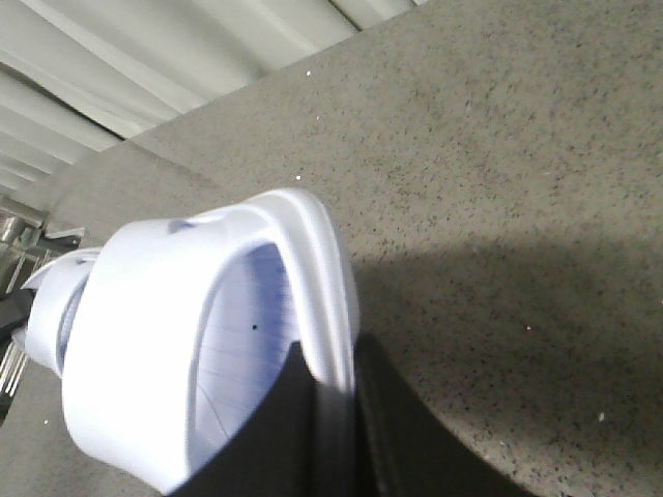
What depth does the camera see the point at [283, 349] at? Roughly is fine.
0.15 metres.
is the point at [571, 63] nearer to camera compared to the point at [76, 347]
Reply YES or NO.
NO.
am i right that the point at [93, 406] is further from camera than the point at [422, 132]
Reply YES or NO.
NO.
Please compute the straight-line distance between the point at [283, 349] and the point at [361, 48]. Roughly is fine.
0.45 metres.
